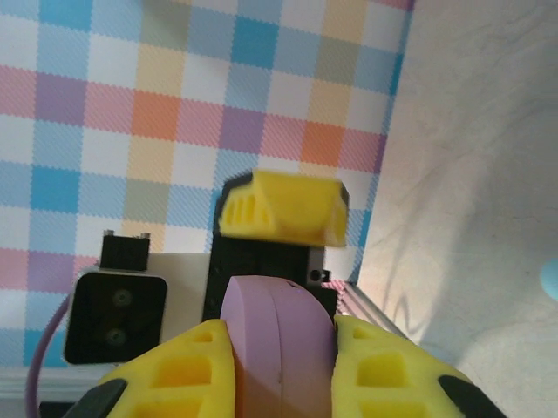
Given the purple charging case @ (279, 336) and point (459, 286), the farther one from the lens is point (459, 286).
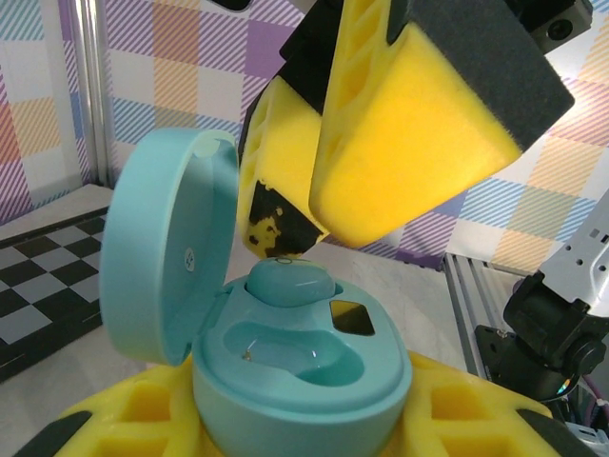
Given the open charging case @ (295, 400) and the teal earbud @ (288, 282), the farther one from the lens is the teal earbud.
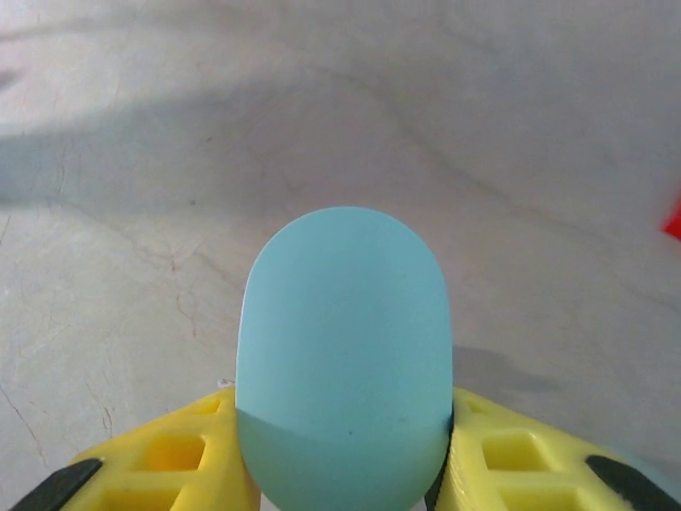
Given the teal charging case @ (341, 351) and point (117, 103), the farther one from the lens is point (117, 103).
